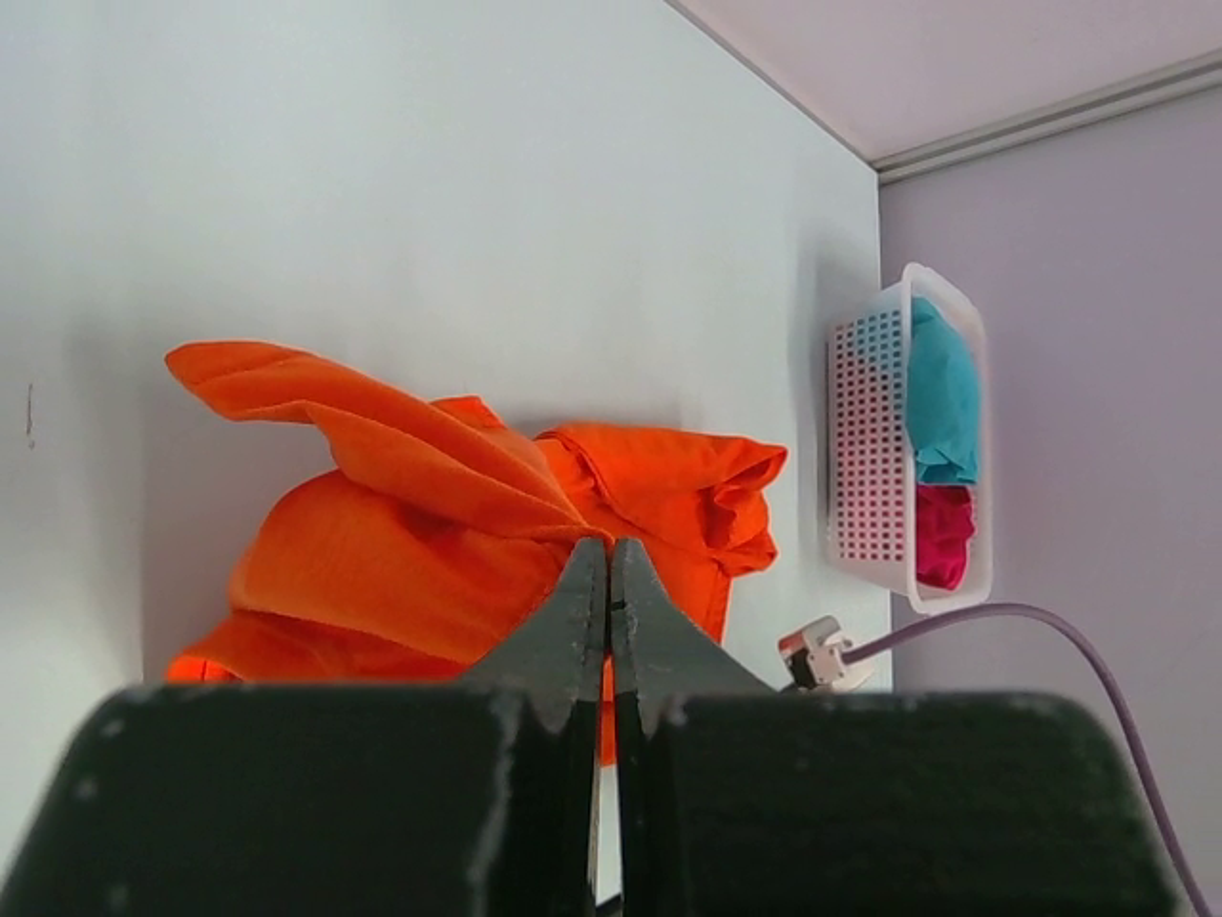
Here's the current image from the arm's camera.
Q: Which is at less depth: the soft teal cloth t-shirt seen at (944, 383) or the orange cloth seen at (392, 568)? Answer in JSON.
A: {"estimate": "orange cloth"}
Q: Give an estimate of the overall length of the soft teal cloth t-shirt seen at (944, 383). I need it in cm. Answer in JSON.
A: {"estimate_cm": 15.7}
